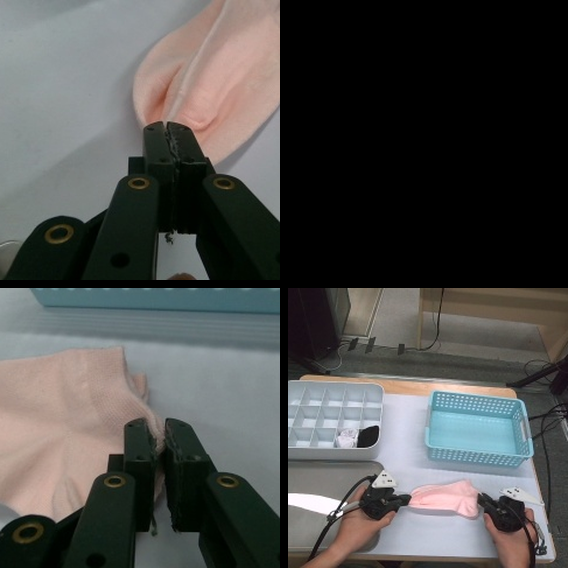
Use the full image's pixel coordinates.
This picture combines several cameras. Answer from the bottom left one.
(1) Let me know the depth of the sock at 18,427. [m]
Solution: The depth is 0.138m.
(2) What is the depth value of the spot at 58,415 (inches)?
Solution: Its depth is about 5.2in.
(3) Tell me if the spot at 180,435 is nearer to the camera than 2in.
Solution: No
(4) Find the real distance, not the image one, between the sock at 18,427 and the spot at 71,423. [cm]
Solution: They're about 3.4cm apart.
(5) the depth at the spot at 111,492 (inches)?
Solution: Depth: 2.6in.
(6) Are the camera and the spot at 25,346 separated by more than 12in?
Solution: No
